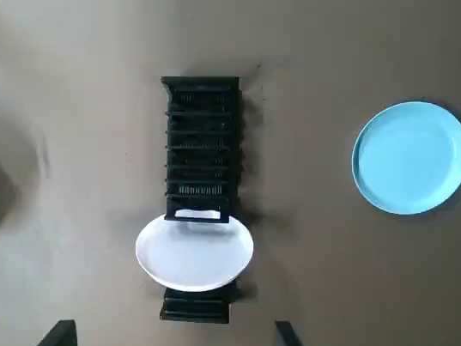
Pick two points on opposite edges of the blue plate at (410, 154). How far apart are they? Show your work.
Real span ≈ 18.6 cm
Edge pixels: (410, 101), (410, 214)
Apparent span = 214 − 101 = 113 px
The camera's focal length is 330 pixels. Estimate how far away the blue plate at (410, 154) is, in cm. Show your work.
Distance from the camera = focal length × real span ÷ apparent span = 330 × 18.6 ÷ 113 = 54.3 cm
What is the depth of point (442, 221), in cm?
57.1
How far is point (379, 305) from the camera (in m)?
0.604
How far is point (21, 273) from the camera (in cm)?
66.0
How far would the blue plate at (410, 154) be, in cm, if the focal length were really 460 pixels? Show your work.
Distance from the camera = focal length × real span ÷ apparent span = 460 × 18.6 ÷ 113 = 75.7 cm
